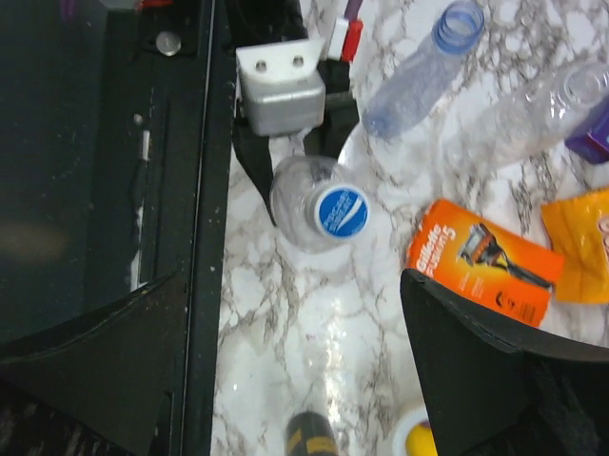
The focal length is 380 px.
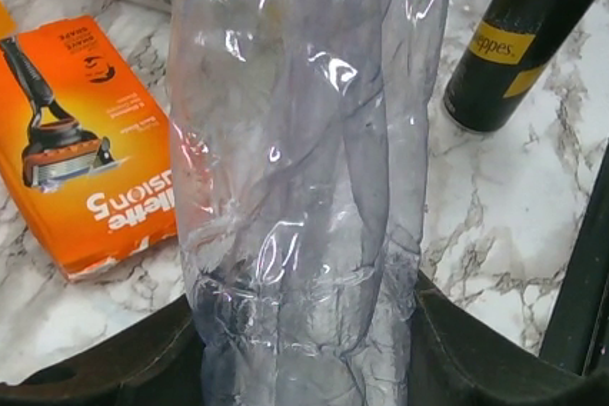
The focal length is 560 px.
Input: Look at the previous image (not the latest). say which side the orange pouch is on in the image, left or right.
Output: right
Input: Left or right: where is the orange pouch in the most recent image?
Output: left
